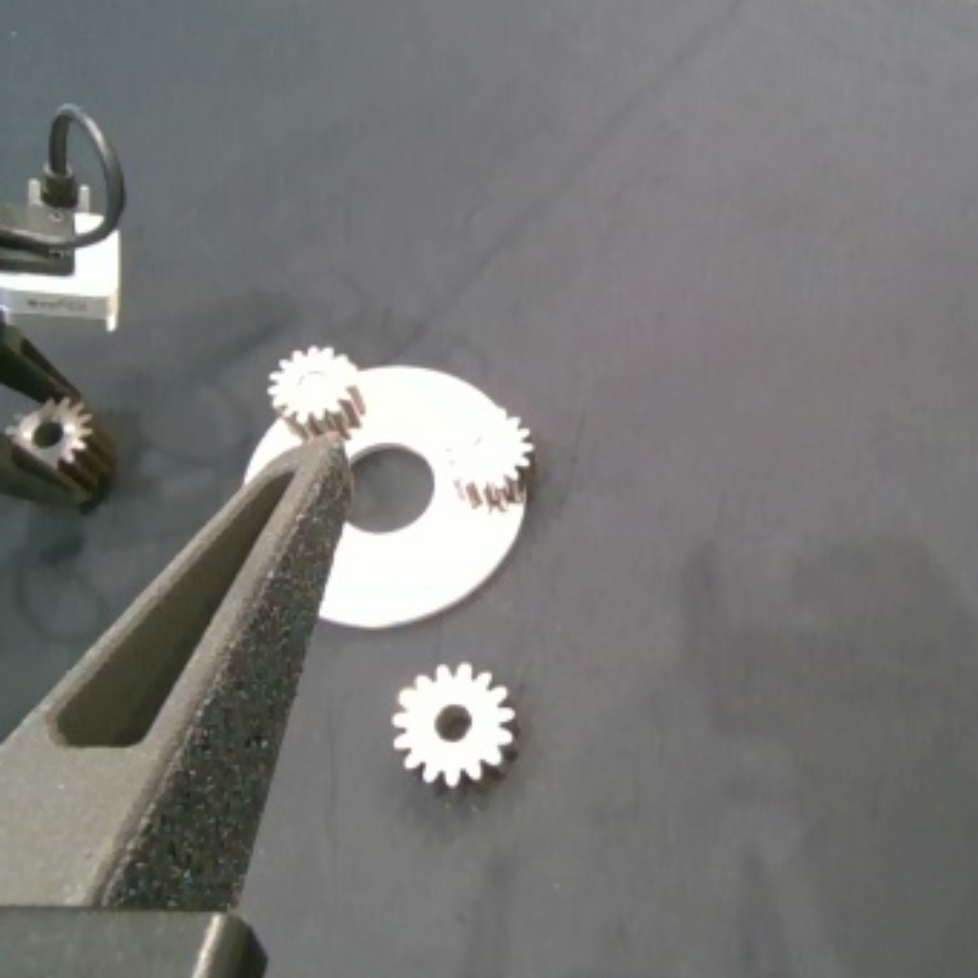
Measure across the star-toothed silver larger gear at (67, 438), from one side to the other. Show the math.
Actual size ≈ 3.3 cm
Opposite edges: (49, 467), (87, 410)
Size in the image = √((87 − 49)² + (467 − 410)²) = 69 px
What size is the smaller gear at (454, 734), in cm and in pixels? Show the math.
Actual size ≈ 5.0 cm
Opposite edges: (454, 671), (454, 786)
Size in the image = 786 − 671 = 115 px
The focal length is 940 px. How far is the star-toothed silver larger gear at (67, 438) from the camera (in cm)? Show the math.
Depth = focal length × actual size / size in the image = 940 × 3.3 / 69 = 45.0 cm
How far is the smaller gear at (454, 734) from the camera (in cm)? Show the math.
Depth = focal length × actual size / size in the image = 940 × 5.0 / 115 = 40.9 cm
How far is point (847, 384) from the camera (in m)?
0.497
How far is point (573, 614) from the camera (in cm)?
44.2
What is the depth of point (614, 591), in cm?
44.7
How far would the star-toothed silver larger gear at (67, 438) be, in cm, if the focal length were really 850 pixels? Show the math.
Depth = focal length × actual size / size in the image = 850 × 3.3 / 69 = 40.7 cm
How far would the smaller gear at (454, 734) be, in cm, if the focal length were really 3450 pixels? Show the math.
Depth = focal length × actual size / size in the image = 3450 × 5.0 / 115 = 150.0 cm
